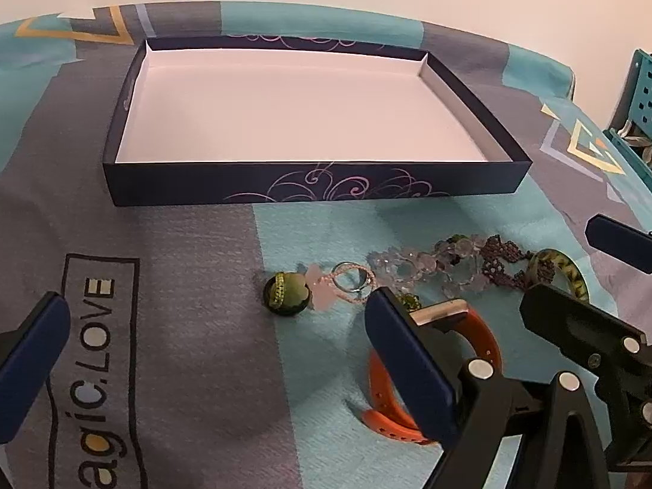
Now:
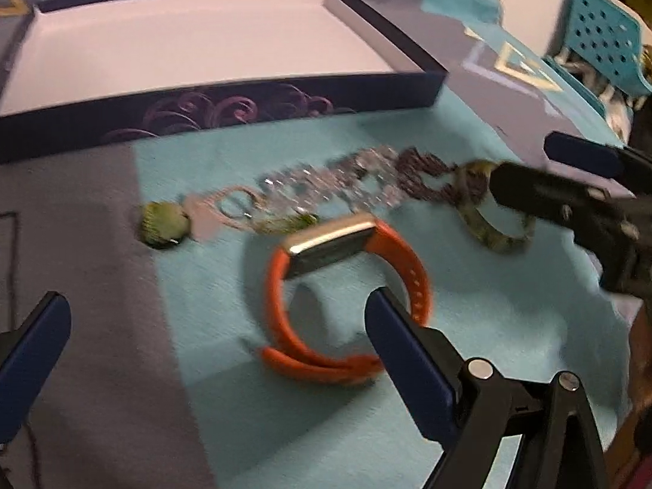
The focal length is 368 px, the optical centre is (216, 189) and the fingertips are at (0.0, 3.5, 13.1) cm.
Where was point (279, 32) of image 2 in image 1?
[382, 103]
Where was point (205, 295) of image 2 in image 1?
[318, 360]
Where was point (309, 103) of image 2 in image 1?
[413, 185]
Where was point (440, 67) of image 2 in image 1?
[525, 156]
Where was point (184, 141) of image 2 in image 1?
[301, 210]
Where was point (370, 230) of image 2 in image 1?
[462, 314]
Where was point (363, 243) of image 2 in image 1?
[453, 324]
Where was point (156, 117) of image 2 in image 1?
[280, 186]
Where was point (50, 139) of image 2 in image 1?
[171, 191]
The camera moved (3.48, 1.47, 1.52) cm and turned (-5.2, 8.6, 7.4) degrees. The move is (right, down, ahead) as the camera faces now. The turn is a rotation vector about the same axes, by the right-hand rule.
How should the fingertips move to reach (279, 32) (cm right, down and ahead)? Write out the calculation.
Same point in image 1: (382, 103)
Lens distortion: too large to triangulate
Depth ≈ 29.2 cm
Right of the camera ≈ 5.5 cm
Down from the camera ≈ -13.4 cm
Offset = (right, down, depth) − fingertips = (5.5, -13.4, 29.2) − (0.0, 3.5, 13.1) = (5.5, -16.9, 16.1) cm
If I closed now, would that point be between the fingertips? no
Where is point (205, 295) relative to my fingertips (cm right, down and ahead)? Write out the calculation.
Same point in image 1: (318, 360)
Lens distortion: too large to triangulate
Depth ≈ 14.0 cm
Right of the camera ≈ -0.4 cm
Down from the camera ≈ 4.2 cm
Offset = (right, down, depth) − fingertips = (-0.4, 4.2, 14.0) − (0.0, 3.5, 13.1) = (-0.4, 0.7, 0.9) cm
If I closed now, would that point be between the fingertips? maybe
